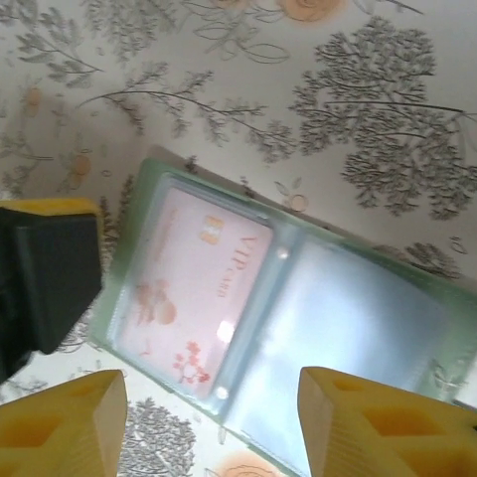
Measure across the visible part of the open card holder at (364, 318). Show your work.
Actual size ≈ 10.4 cm
Opposite edges: (236, 436), (324, 230)
Apparent size = √((324 - 236)² + (436 - 230)²) = 224 px
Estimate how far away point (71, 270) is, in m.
0.150
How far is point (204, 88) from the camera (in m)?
0.185
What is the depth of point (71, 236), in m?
0.144
